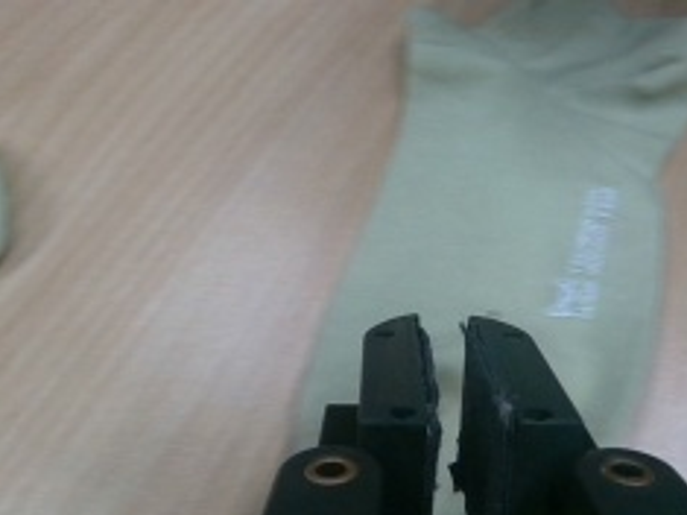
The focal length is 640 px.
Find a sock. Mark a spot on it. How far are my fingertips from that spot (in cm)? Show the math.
Where the fingertips would meet: at (437, 393), depth ~ 11.4 cm
Sock: at (562, 92), depth ~ 19.7 cm
Forward = object depth - fingertip depth = 19.7 - 11.4 = 8.3 cm
Right of the fingertips ~ 4.6 cm
Down from the fingertips ~ -8.8 cm
Straight-line distance = sqrt(forward**2 + right**2 + down**2) = sqrt(8.3**2 + 4.6**2 + (-8.8)**2) = 12.9 cm
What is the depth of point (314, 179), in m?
0.180
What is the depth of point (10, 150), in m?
0.182
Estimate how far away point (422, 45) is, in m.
0.212
